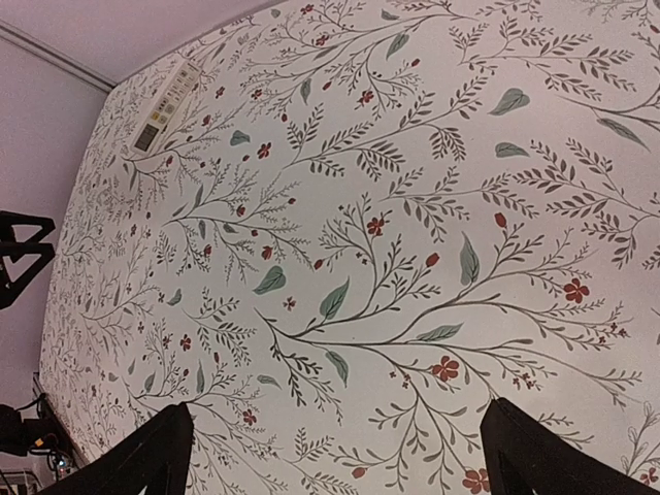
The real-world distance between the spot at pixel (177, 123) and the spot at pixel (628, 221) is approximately 49.4 cm.
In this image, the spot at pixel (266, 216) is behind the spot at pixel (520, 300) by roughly 11.3 cm.
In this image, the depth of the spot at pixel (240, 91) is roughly 36.7 cm.
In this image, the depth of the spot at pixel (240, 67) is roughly 38.2 cm.
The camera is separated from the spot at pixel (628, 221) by 15.7 cm.
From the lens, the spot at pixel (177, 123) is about 42.7 cm away.
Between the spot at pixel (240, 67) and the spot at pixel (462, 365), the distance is 39.4 cm.
